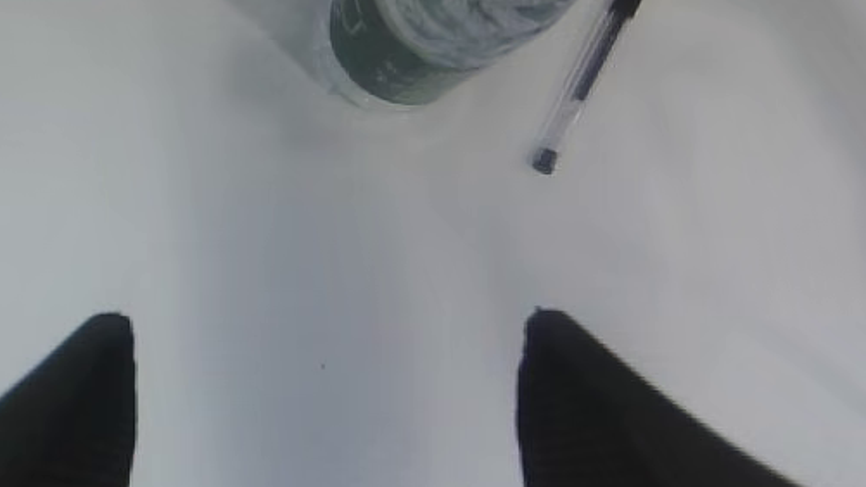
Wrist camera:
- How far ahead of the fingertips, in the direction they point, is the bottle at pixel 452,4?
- 5.7 inches
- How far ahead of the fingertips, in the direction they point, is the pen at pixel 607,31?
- 10.9 inches
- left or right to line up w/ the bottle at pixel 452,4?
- right
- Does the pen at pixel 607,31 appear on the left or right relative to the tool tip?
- right
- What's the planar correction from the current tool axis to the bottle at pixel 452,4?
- 1.4 inches to the right, 0.9 inches up
